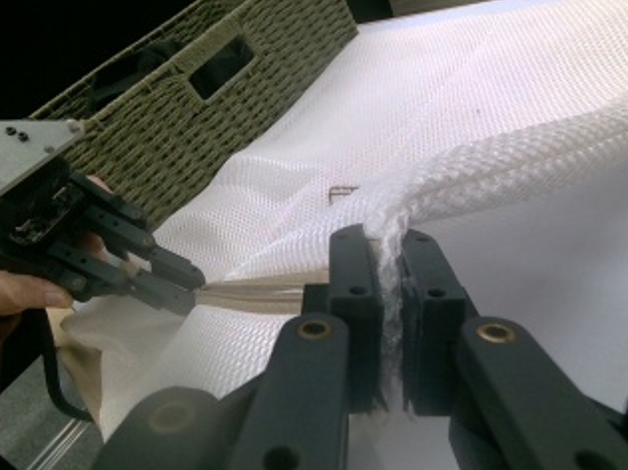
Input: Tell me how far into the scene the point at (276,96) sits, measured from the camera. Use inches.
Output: 18.7 inches
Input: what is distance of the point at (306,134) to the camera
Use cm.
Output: 43.0 centimeters
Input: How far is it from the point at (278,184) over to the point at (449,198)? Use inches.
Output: 9.9 inches
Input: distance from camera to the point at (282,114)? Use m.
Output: 0.482 meters
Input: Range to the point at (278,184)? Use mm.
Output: 379 millimeters
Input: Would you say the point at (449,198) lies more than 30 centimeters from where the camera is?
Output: No
